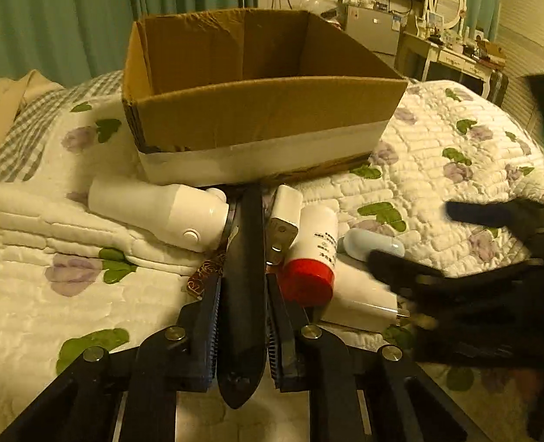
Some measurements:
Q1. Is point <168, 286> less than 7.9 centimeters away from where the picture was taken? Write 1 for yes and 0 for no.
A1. 0

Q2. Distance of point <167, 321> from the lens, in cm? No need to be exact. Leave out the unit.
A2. 13

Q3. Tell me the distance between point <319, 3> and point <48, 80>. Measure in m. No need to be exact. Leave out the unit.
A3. 1.54

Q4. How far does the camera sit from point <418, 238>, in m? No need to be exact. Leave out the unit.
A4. 0.21

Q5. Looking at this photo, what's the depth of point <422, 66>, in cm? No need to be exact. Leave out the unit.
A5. 141

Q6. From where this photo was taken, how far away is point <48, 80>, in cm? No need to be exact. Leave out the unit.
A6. 38

